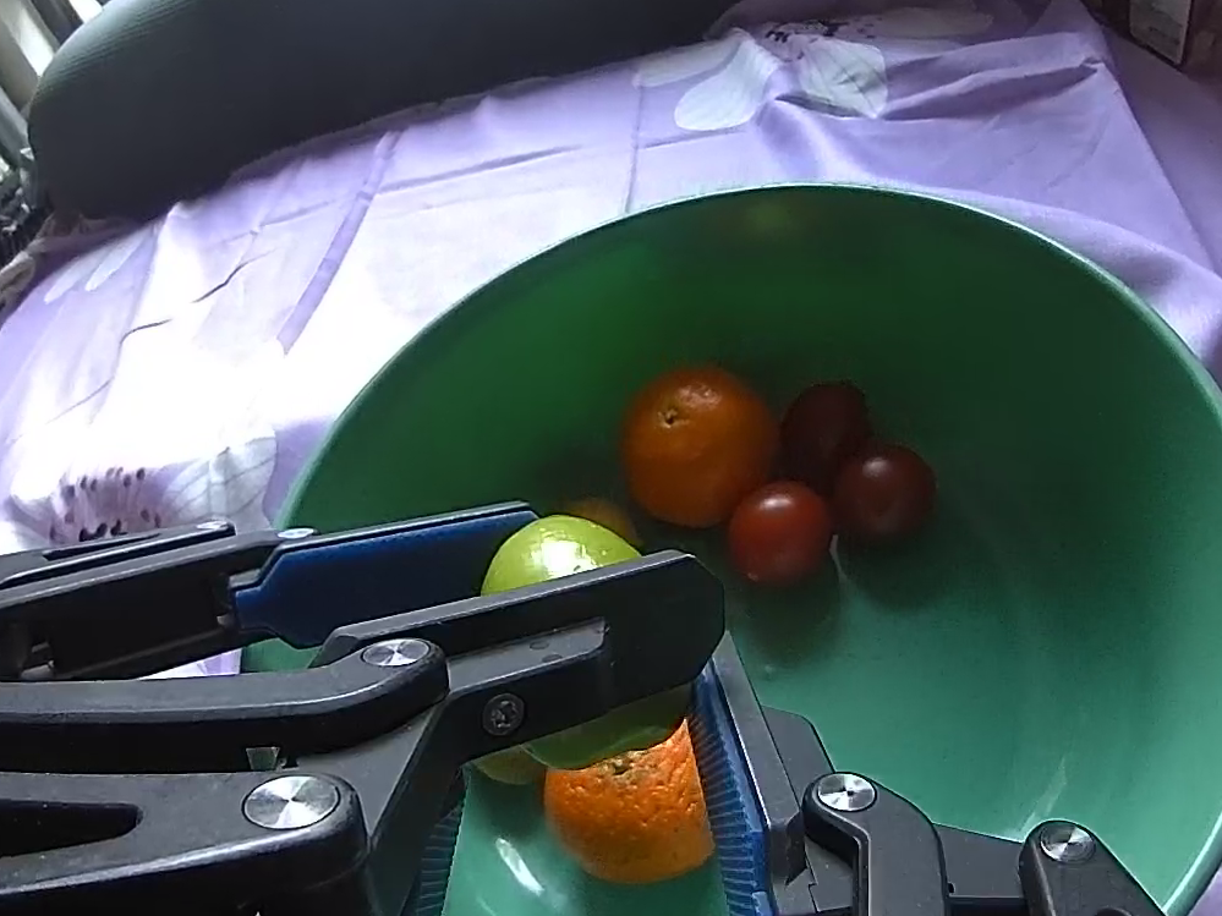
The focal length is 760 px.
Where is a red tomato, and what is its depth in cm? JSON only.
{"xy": [782, 526], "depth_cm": 18.0}
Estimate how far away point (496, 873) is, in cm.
16.3
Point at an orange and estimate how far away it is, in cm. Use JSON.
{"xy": [700, 438], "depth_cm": 19.0}
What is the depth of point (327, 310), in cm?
34.5
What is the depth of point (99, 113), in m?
0.554
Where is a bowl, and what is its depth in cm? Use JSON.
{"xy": [1074, 642], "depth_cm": 14.4}
